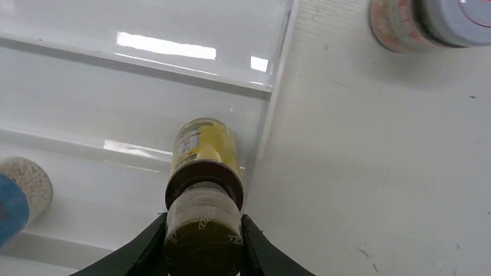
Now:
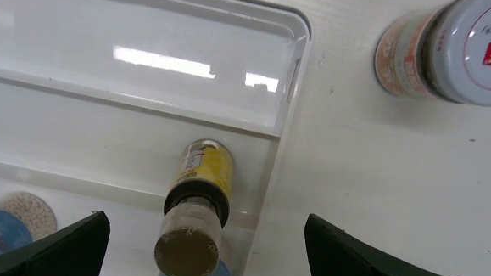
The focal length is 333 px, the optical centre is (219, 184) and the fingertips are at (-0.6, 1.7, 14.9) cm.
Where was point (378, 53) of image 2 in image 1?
[373, 4]
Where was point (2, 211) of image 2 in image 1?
out of view
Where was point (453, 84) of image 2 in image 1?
[448, 23]
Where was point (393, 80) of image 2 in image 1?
[388, 30]
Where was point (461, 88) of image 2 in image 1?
[457, 28]
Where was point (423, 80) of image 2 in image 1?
[417, 24]
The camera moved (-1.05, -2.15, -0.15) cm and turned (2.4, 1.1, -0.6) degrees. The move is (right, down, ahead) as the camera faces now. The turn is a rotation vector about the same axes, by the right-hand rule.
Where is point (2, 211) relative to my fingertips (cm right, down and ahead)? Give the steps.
In image 1: out of view, so can't triangulate
Depth ≈ 25.9 cm
Right of the camera ≈ -17.2 cm
Down from the camera ≈ 2.2 cm
Offset = (right, down, depth) - fingertips = (-17.2, 2.2, 25.9) - (-0.6, 1.7, 14.9) = (-16.6, 0.5, 11.0) cm
Would the fingertips close on that exact spot? no
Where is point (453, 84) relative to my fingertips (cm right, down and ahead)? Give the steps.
In image 1: (448, 23)
Lens distortion: small
Without the rotation = (448, 23) rotated by (-2.4, -1.1, 0.6) degrees = (436, 44)
Parallax in y = 44 - 84 = -40 px
Pixels from centre = 44 - 184 = -140 px
Depth = (focal length * move down - pixels from centre * move ahead) / parallax = (333 * (-2.15) - (-140) * (-0.15)) / (-40) = (-715.95 - 21) / (-40) = -736.95 / (-40) = 18.4 cm
Right of the camera ≈ 13.1 cm
Down from the camera ≈ -5.6 cm
Offset = (right, down, depth) - fingertips = (13.1, -5.6, 18.4) - (-0.6, 1.7, 14.9) = (13.7, -7.3, 3.5) cm
Would the fingertips close on that exact spot? no
